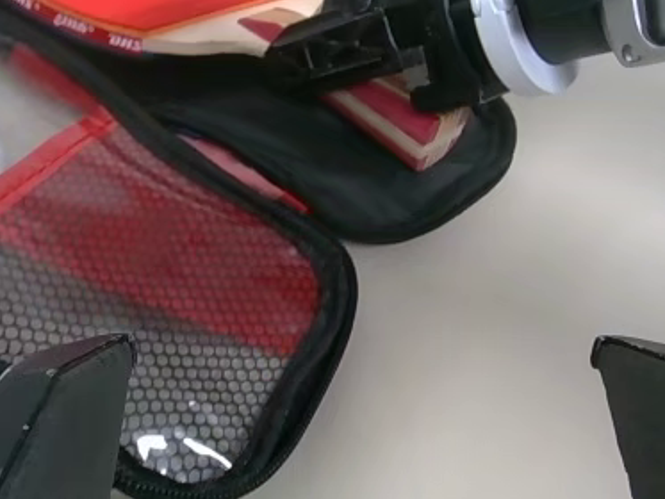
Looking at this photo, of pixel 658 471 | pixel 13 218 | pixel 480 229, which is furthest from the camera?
pixel 480 229

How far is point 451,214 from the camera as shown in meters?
0.27

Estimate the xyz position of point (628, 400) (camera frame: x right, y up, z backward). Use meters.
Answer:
(0.040, -0.021, -0.096)

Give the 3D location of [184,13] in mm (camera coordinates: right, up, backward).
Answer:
(-61, 97, -294)

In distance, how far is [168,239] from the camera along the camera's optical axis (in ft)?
0.77

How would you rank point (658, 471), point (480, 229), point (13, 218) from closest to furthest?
point (658, 471) → point (13, 218) → point (480, 229)

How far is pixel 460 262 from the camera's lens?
276 millimetres

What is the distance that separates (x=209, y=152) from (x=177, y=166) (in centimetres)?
1.8

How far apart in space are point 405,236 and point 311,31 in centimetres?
8.2

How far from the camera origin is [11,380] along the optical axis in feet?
0.24

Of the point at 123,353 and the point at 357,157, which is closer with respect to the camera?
the point at 123,353

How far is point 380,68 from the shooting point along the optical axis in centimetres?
25.4

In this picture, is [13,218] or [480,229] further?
[480,229]

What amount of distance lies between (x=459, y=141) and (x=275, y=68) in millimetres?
80

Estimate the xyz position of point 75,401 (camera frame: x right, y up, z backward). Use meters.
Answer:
(-0.029, -0.017, -0.077)

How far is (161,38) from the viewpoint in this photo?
28.0 centimetres

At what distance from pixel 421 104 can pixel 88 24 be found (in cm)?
13.8

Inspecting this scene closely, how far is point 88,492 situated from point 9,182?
16.3cm

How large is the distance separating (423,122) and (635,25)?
86 millimetres

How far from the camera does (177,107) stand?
0.28 metres

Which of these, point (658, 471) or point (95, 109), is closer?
point (658, 471)

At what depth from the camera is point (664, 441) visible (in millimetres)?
86

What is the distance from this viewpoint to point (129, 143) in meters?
0.25
